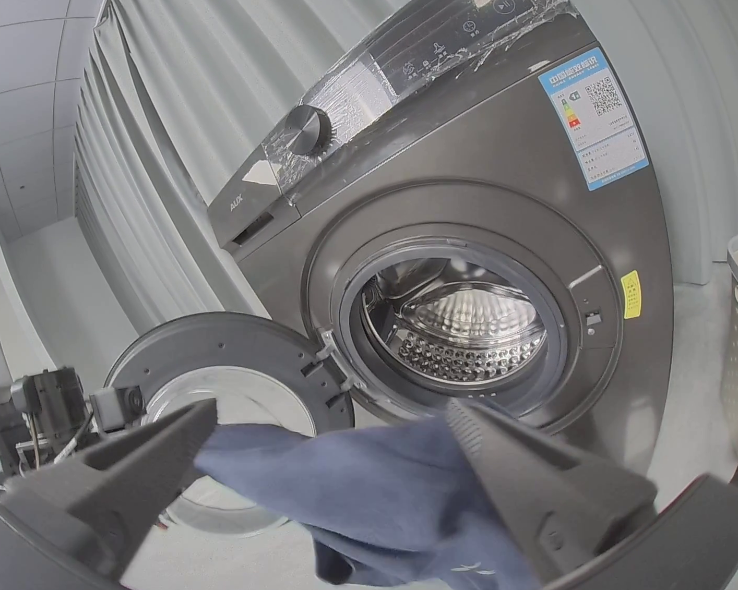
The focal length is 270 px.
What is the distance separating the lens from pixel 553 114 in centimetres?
18.2

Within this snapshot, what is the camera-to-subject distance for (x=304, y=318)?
47.0 cm

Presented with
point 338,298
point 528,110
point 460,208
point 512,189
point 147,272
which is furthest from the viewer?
point 147,272

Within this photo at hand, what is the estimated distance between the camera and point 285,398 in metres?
0.427

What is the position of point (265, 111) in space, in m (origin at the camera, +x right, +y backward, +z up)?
(-0.353, -0.786, 0.652)

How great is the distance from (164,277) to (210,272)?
0.564 m

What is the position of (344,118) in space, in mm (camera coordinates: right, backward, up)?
(-21, -250, 186)

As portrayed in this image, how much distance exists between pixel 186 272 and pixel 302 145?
136.1 cm

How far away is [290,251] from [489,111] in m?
0.315

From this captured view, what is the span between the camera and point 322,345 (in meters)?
0.491

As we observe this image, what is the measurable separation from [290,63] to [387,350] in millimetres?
919

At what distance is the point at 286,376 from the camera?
426mm

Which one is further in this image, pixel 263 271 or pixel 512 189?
pixel 263 271

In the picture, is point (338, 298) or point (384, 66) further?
point (338, 298)

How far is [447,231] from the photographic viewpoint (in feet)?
0.966

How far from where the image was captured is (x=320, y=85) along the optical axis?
245 millimetres

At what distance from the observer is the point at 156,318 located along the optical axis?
190.0 cm

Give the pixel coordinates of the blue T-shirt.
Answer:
[388,489]
